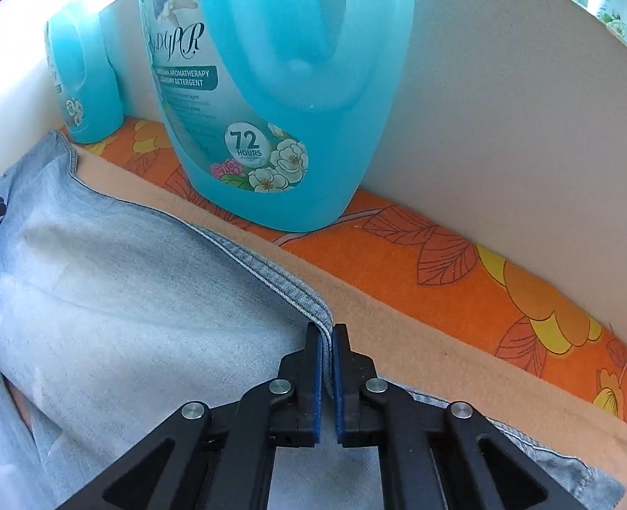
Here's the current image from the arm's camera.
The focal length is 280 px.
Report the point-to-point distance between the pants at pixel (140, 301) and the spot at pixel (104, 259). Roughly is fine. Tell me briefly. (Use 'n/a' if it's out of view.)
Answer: Estimated: 5 centimeters.
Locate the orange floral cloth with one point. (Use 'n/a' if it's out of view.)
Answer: (477, 265)
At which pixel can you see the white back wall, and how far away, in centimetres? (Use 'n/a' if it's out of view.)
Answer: (522, 135), 11 centimeters
